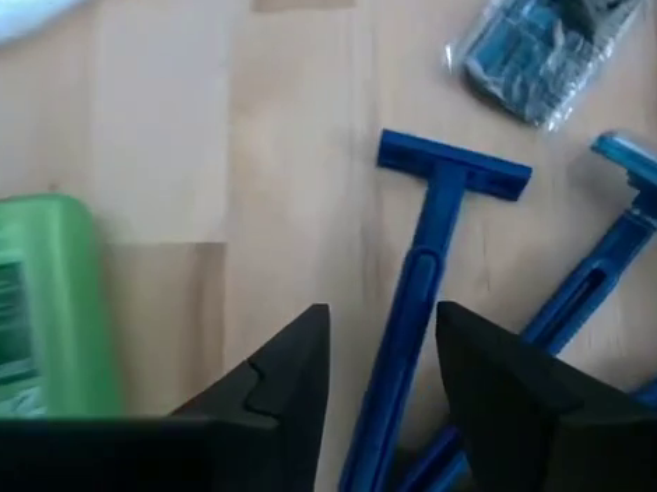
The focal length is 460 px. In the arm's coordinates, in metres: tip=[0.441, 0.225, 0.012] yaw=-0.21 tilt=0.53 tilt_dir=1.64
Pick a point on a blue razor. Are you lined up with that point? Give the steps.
Blue razor: pixel (429, 270)
Where the gripper would land: (393, 320)
Error right in the picture ~ 0.009 m
Error up in the picture ~ 0.012 m
Picture right, in the arm's axes = (cos(yaw), sin(yaw)) = (cos(-0.21), sin(-0.21)) = (0.978, -0.208)
Picture up, in the arm's axes = (-sin(yaw), cos(yaw)) = (0.208, 0.978)
Move = error right * picture right + error up * picture up = 0.009 * (0.978, -0.208) + 0.012 * (0.208, 0.978) = (0.011, 0.010) m
Goal = tip + move = (0.441, 0.225) + (0.011, 0.010) = (0.452, 0.235) m
Distance to move = sqrt(0.011**2 + 0.010**2) = 0.015 m
Lined up (within 0.02 m)? 0.015 < 0.02, so yes
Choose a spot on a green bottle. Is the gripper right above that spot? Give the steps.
Green bottle: pixel (24, 304)
Where the gripper would land: (393, 320)
Error right in the picture ~ -0.078 m
Error up in the picture ~ 0.004 m
Picture right, in the arm's axes = (cos(yaw), sin(yaw)) = (cos(-0.21), sin(-0.21)) = (0.978, -0.208)
Picture up, in the arm's axes = (-sin(yaw), cos(yaw)) = (0.208, 0.978)
Move = error right * picture right + error up * picture up = -0.078 * (0.978, -0.208) + 0.004 * (0.208, 0.978) = (-0.075, 0.020) m
Goal = tip + move = (0.441, 0.225) + (-0.075, 0.020) = (0.366, 0.245) m
Distance to move = sqrt((-0.075)**2 + 0.020**2) = 0.078 m
Lined up (within 0.02 m)? 0.078 >= 0.02, so no
